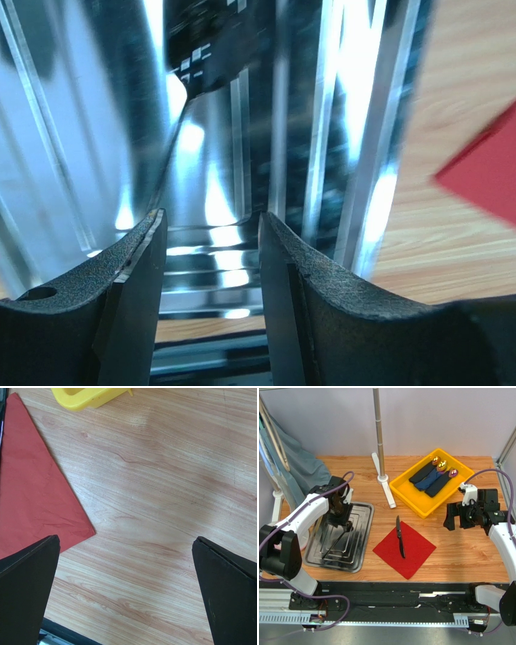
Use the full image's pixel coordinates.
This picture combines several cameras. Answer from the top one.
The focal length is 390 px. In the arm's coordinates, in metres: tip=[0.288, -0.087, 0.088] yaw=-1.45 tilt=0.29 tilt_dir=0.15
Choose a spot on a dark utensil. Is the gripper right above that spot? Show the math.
Dark utensil: at (213, 32)
Going straight down, the gripper lands at: (215, 124)
Error right in the picture ≈ -0.002 m
Error up in the picture ≈ 0.050 m
Picture right, in the arm's axes = (cos(yaw), sin(yaw)) = (cos(-1.45), sin(-1.45)) = (0.121, -0.993)
Picture up, in the arm's axes = (-sin(yaw), cos(yaw)) = (0.993, 0.121)
Move = error right × picture right + error up × picture up = -0.002 × (0.121, -0.993) + 0.050 × (0.993, 0.121) = (0.049, 0.008) m
Target = tip + move = (0.288, -0.087) + (0.049, 0.008) = (0.337, -0.079) m
Length of the move = √(0.049² + 0.008²) = 0.050 m
Lined up (within 0.02 m)? 0.050 ≥ 0.02, so no
